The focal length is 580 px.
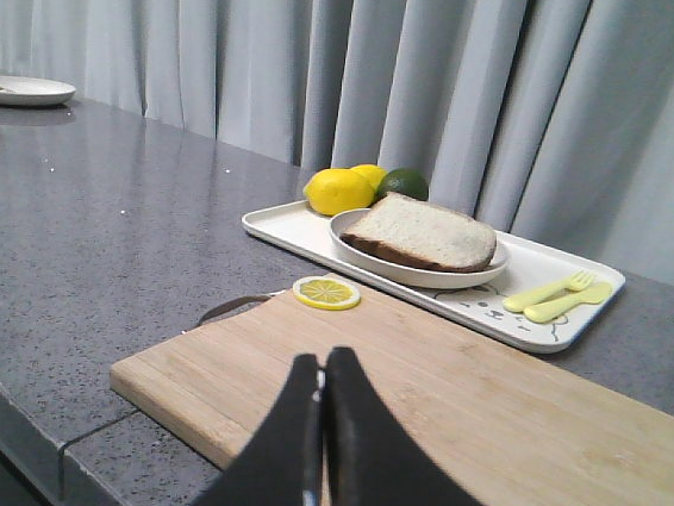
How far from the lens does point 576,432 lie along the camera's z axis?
374 mm

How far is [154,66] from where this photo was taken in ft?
3.972

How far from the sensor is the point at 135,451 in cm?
32.6

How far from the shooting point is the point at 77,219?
64.2 cm

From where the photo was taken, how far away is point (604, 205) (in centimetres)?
79.3

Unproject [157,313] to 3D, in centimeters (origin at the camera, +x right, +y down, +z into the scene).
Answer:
(-14.5, 4.9, 47.3)

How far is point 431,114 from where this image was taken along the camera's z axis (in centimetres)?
88.4

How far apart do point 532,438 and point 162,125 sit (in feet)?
3.409

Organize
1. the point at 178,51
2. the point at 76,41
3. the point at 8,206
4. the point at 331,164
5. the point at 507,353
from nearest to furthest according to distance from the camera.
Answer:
the point at 507,353 < the point at 8,206 < the point at 331,164 < the point at 178,51 < the point at 76,41

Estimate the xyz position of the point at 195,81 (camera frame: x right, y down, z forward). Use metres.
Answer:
(-0.280, -0.340, 1.150)

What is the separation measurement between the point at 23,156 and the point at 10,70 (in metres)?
0.968

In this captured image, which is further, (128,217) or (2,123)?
(2,123)

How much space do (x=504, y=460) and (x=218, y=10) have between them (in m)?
1.002

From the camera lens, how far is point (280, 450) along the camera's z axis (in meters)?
0.079

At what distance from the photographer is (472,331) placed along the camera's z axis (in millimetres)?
485

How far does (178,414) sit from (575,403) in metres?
0.261

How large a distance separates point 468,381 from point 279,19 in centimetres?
77.8

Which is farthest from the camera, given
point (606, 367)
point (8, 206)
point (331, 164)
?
point (331, 164)

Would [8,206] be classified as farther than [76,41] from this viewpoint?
No

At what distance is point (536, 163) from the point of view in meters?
0.783

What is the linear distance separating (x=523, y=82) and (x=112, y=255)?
0.549 m

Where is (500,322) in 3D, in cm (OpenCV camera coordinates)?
(14.8, 6.2, 54.1)

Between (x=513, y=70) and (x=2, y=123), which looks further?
(x=2, y=123)
